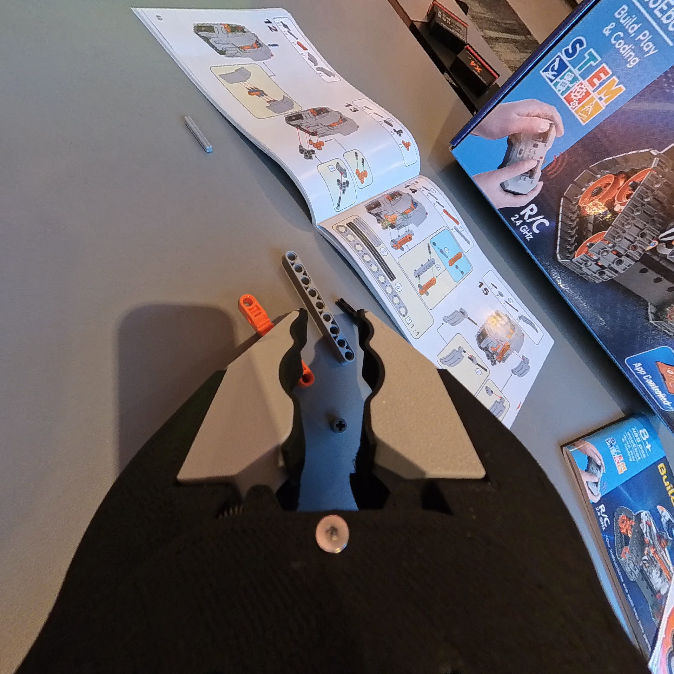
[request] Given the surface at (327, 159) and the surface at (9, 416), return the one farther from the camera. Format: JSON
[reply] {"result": "surface at (327, 159)"}
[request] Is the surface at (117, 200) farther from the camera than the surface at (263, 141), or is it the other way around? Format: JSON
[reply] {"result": "surface at (263, 141)"}
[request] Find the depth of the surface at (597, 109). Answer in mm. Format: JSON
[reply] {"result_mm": 187}
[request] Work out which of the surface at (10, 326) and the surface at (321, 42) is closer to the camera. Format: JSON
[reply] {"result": "surface at (10, 326)"}
